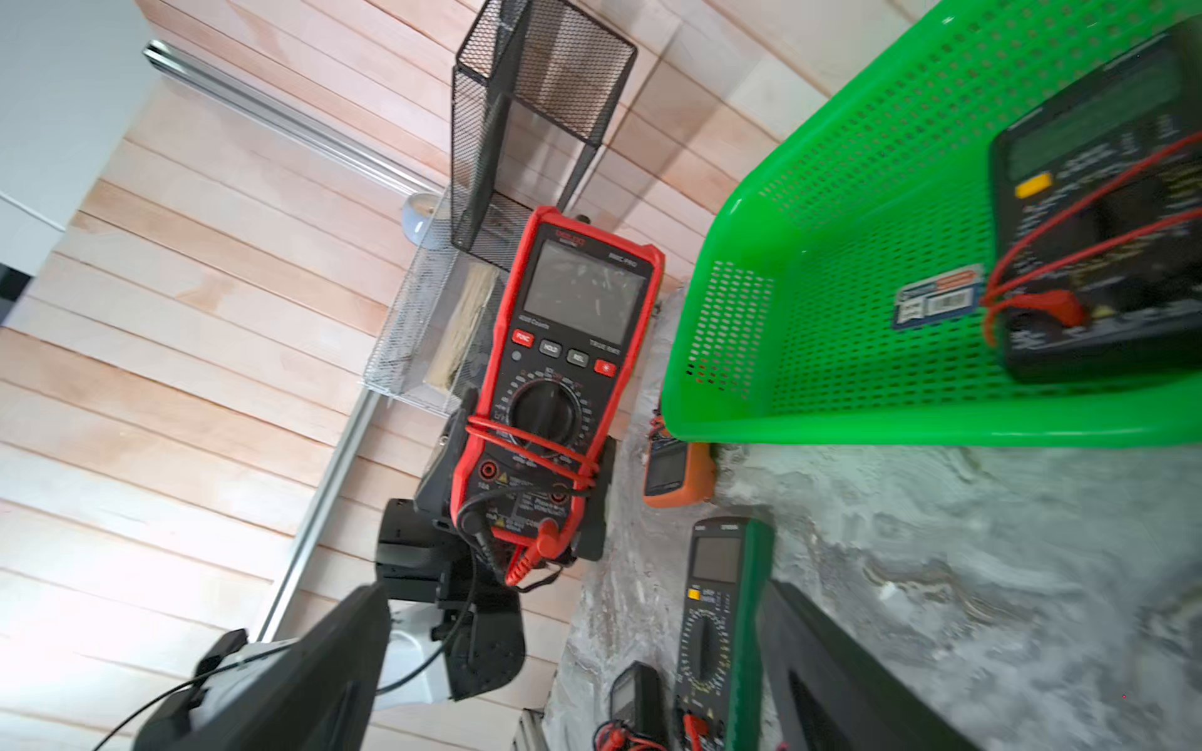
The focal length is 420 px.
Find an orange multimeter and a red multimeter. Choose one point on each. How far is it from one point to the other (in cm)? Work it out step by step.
Orange multimeter: pixel (682, 470), depth ≈ 45.7 cm
Red multimeter: pixel (582, 288), depth ≈ 21.3 cm
Gap in the image plane ≈ 18.0 cm
Depth gap = 45.7 - 21.3 = 24.4 cm
Total distance = √(gap in the image plane² + depth gap²) = √(18.0² + 24.4²) = 30.3 cm
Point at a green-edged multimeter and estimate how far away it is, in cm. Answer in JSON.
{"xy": [720, 668], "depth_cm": 33.5}
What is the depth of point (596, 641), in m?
0.587
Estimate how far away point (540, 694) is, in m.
0.709
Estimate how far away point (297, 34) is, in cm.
55.3
